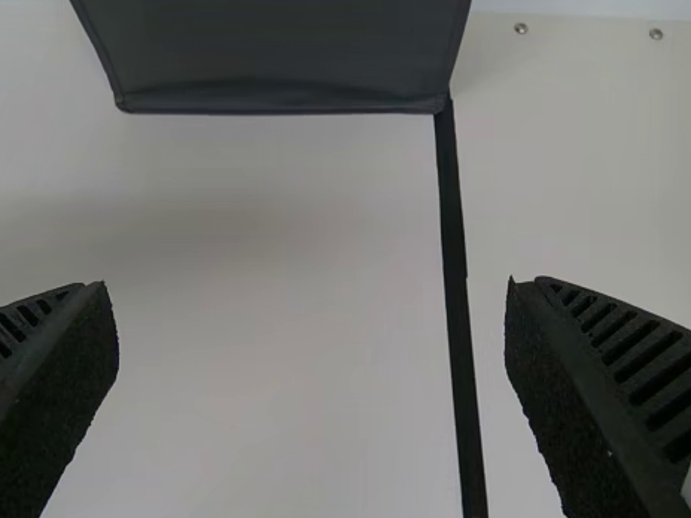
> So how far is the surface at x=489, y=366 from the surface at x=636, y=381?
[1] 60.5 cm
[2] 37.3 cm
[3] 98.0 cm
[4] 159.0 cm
[2]
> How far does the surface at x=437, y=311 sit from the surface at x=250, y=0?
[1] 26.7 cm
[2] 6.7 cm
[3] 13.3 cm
[1]
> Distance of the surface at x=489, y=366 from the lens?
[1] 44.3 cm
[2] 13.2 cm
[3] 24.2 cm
[1]
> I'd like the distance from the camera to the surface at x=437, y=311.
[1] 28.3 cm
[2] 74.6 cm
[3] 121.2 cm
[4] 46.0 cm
[4]
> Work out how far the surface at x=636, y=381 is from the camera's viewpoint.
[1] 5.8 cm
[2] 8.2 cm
[2]
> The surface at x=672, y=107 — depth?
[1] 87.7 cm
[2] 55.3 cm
[2]
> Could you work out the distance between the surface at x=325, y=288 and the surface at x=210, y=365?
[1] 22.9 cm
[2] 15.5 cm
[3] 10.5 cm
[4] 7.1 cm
[3]
